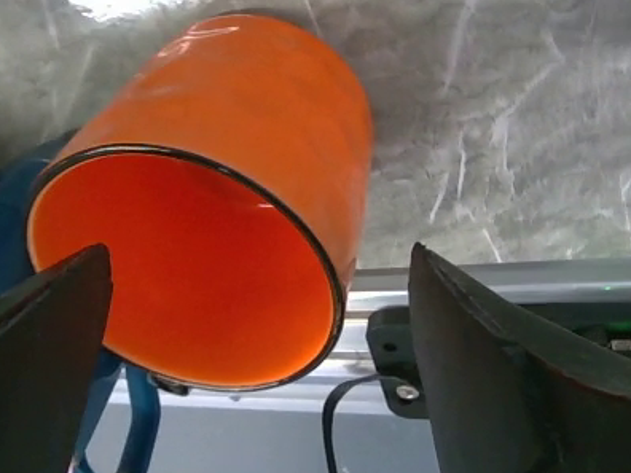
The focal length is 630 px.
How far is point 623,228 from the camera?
22.8cm

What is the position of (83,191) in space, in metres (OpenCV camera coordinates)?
(-0.064, -0.012, 0.170)

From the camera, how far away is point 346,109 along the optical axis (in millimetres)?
180

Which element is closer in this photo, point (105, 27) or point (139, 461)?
point (105, 27)

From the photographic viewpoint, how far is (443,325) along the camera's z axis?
120 mm

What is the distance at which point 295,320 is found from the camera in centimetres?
18.3

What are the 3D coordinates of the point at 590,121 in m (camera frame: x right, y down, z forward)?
(0.088, -0.037, 0.202)

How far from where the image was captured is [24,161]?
242mm

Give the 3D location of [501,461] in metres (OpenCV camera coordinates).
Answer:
(0.026, 0.031, 0.091)

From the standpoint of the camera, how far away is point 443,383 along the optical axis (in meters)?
0.121

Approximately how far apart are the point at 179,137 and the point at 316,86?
53mm

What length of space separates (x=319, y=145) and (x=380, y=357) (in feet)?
0.525

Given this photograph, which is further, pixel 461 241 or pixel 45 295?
pixel 461 241

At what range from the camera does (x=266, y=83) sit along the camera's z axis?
0.158 metres

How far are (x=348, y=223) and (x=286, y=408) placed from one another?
21.5 centimetres

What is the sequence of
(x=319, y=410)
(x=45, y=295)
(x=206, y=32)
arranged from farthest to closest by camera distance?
(x=319, y=410) > (x=206, y=32) > (x=45, y=295)

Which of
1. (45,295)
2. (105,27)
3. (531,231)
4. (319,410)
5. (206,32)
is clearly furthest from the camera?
(319,410)

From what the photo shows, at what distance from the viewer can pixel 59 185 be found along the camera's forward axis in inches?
5.95

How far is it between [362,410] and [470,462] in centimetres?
23.4

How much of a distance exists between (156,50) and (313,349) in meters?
0.118

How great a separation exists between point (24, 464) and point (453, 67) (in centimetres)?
16.1

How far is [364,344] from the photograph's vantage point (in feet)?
0.977

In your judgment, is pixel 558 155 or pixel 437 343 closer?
pixel 437 343
